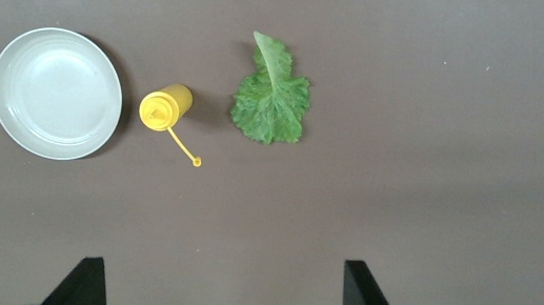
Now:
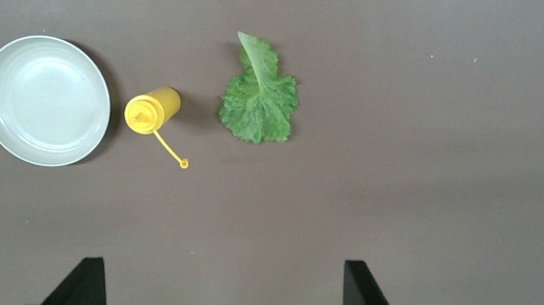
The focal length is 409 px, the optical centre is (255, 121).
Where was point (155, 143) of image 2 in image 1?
[167, 140]
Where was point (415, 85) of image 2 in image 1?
[427, 91]
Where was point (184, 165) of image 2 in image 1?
[197, 163]
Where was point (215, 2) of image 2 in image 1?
[231, 1]
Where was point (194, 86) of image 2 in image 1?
[206, 84]
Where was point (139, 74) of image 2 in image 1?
[152, 70]
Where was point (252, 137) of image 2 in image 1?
[262, 137]
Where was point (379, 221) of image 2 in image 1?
[386, 225]
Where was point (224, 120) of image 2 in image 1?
[235, 119]
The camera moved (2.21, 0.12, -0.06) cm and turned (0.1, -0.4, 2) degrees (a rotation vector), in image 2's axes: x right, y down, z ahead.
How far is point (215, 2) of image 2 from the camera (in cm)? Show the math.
In image 1: (231, 1)
Lens distortion: small
Without the rotation = (231, 1) rotated by (-0.1, 0.4, -2) degrees = (230, 3)
Disparity in x = 230 − 215 = 15 px
Pixels from centre = 230 − 255 = -25 px
Depth = (focal length × move right − pixels from centre × move ahead) / disparity = (409 × 2.21 − (-25) × (-0.06)) / 15 = (903.89 − 1.5) / 15 = 902.39 / 15 = 60.2 cm
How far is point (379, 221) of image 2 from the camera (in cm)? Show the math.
In image 1: (386, 225)
Lens distortion: small
Without the rotation = (386, 225) rotated by (-0.1, 0.4, -2) degrees = (393, 221)
Disparity in x = 393 − 379 = 14 px
Pixels from centre = 393 − 255 = 138 px
Depth = (focal length × move right − pixels from centre × move ahead) / disparity = (409 × 2.21 − 138 × (-0.06)) / 14 = (903.89 − (-8.28)) / 14 = 912.17 / 14 = 65.2 cm
